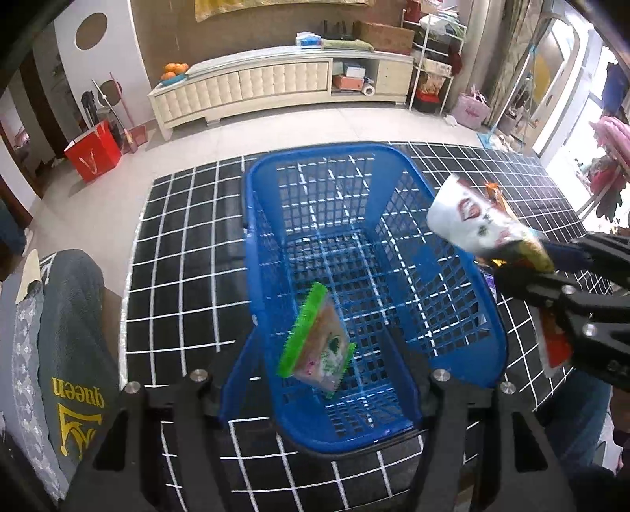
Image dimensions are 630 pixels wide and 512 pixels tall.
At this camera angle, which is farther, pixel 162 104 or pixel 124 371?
pixel 162 104

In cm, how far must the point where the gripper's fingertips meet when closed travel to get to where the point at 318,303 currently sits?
3.4

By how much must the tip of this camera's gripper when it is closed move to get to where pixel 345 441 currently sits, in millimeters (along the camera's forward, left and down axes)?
(-19, -16, 67)

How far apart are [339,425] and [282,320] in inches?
3.88

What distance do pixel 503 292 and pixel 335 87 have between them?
1702 millimetres

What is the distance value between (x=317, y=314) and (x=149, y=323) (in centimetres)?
25.7

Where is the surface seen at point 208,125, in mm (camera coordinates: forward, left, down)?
(1286, 722, -916)

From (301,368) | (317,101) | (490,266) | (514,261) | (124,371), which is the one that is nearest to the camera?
(514,261)

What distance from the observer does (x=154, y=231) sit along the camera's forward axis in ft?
1.108

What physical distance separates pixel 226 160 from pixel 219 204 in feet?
0.402

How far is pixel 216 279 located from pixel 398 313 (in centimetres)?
23.8

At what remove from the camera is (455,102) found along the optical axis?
1.349 metres

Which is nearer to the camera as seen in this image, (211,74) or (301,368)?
(301,368)

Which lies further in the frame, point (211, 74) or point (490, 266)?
point (211, 74)

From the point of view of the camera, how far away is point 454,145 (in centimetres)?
48.3

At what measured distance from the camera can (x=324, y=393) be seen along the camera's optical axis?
23.3 centimetres

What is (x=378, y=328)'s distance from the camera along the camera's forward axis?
27.5cm

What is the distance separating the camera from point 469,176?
42.6 centimetres

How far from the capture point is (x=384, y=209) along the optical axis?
29.6cm

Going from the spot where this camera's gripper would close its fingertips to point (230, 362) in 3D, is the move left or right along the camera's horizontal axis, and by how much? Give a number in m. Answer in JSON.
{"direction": "left", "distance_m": 0.033}

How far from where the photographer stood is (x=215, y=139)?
1201mm

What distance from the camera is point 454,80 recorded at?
1189 millimetres

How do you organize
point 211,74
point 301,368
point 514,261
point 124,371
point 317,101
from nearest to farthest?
1. point 514,261
2. point 301,368
3. point 124,371
4. point 211,74
5. point 317,101

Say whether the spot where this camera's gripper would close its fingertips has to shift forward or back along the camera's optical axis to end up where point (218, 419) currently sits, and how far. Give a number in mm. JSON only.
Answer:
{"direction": "back", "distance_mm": 72}

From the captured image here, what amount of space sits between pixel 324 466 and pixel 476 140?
78.80 inches

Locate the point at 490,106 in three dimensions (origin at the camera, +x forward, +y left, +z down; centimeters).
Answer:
(127.9, -142.3, -130.9)

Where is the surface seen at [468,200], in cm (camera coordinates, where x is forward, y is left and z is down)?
(9.8, -7.3, -3.1)
